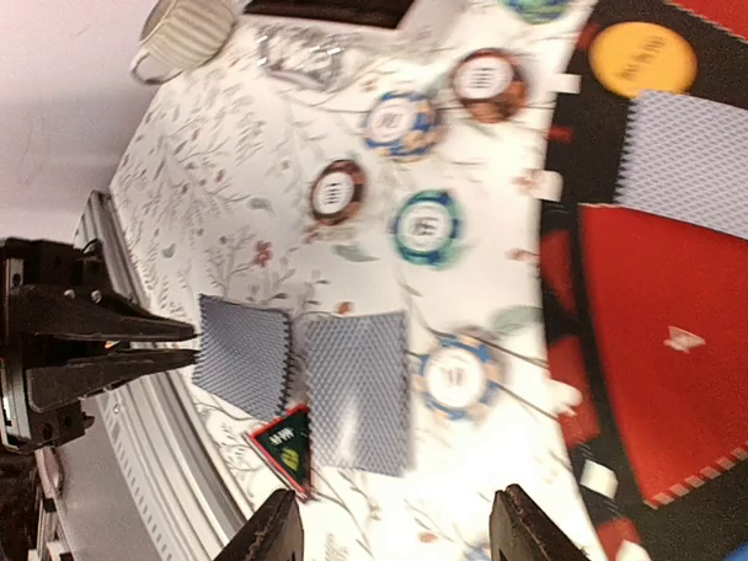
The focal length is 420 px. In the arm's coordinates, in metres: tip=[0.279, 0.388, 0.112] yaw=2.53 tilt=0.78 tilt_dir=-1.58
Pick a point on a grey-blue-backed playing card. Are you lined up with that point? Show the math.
Grey-blue-backed playing card: pixel (701, 159)
Where the gripper would land, going straight down: (502, 438)
Error right in the image ≈ 0.105 m
Error up in the image ≈ 0.114 m
Image right, in the arm's axes = (cos(yaw), sin(yaw)) = (cos(2.53), sin(2.53)) = (-0.819, 0.574)
Image up, in the arm's axes = (-sin(yaw), cos(yaw)) = (-0.574, -0.819)
Move = error right * image right + error up * image up = 0.105 * (-0.819, 0.574) + 0.114 * (-0.574, -0.819) = (-0.151, -0.033) m
New position = tip + move = (0.279, 0.388) + (-0.151, -0.033) = (0.128, 0.355) m
Length of the move = sqrt((-0.151)^2 + (-0.033)^2) = 0.155 m
Lined up (within 0.02 m)? 0.155 >= 0.02, so no
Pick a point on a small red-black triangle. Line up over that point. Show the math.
Small red-black triangle: pixel (281, 442)
Where the gripper would land, going straight down: (502, 438)
Error right in the image ≈ -0.133 m
Error up in the image ≈ -0.010 m
Image right, in the arm's axes = (cos(yaw), sin(yaw)) = (cos(2.53), sin(2.53)) = (-0.819, 0.574)
Image up, in the arm's axes = (-sin(yaw), cos(yaw)) = (-0.574, -0.819)
Move = error right * image right + error up * image up = -0.133 * (-0.819, 0.574) + (-0.010) * (-0.574, -0.819) = (0.115, -0.068) m
New position = tip + move = (0.279, 0.388) + (0.115, -0.068) = (0.394, 0.320) m
Length of the move = sqrt(0.115^2 + (-0.068)^2) = 0.134 m
Lined up before moving (within 0.02 m)? 0.134 >= 0.02, so no
